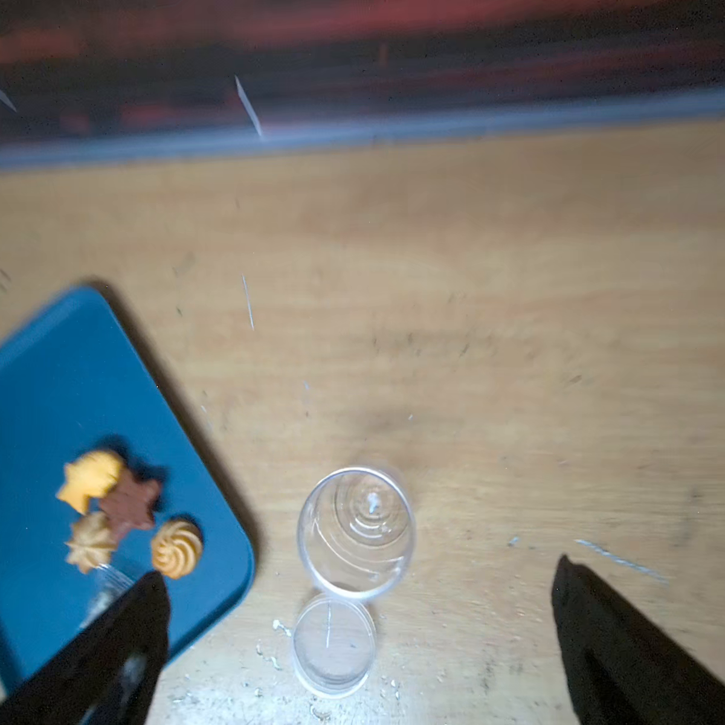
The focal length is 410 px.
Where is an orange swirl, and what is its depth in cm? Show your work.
Position in the image: (178, 545)
Edges: (156, 534), (197, 562)
Size in the image = sqrt((197 - 156)**2 + (562 - 534)**2) = 50 px
Physical size ~ 3.9 cm
Distance from the camera = focal length * physical size / size in the image = 410 * 3.9 / 50 = 32.0 cm
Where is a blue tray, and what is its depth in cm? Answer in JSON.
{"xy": [61, 394], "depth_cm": 37.9}
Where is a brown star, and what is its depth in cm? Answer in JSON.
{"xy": [130, 499], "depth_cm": 33.5}
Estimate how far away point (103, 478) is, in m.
0.342
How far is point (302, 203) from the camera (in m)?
0.396
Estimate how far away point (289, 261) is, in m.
0.384
